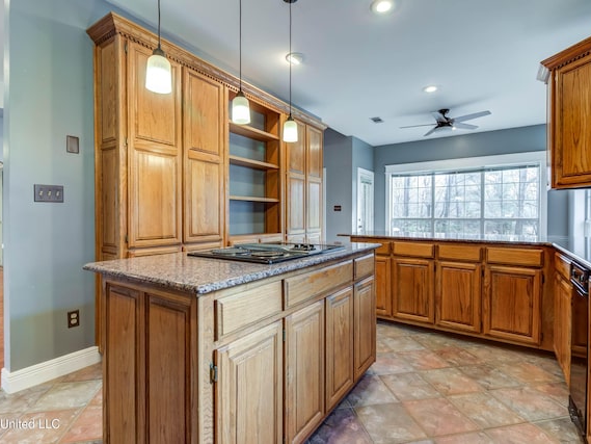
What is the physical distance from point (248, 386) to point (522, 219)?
6.15 m

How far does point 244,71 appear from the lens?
138 inches

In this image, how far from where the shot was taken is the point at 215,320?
3.36 feet

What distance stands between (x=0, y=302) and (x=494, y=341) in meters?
5.46

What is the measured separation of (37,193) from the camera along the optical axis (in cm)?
216

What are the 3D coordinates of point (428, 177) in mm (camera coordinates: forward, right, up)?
(6484, 2729, 917)

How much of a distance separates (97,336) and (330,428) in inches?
72.4

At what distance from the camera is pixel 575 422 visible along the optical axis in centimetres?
166

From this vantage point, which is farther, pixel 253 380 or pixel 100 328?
pixel 100 328

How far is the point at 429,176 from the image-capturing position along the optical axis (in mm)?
6468

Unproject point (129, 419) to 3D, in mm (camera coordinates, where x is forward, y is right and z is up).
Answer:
(1261, -647, -769)

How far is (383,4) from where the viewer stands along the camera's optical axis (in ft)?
7.64

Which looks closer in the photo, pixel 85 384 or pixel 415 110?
pixel 85 384

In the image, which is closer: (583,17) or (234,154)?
(583,17)

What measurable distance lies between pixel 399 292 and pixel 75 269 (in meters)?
2.75

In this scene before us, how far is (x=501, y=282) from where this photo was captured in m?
2.65

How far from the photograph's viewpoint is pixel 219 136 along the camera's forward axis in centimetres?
294

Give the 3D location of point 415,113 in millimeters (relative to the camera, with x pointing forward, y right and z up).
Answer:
(4796, 1828, 1637)

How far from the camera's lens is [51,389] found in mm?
2090

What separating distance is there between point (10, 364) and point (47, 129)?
153 cm

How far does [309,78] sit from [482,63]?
5.91 feet

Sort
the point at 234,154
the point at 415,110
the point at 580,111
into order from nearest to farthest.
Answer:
the point at 580,111, the point at 234,154, the point at 415,110

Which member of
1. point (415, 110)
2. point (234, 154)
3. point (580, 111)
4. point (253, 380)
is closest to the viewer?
point (253, 380)
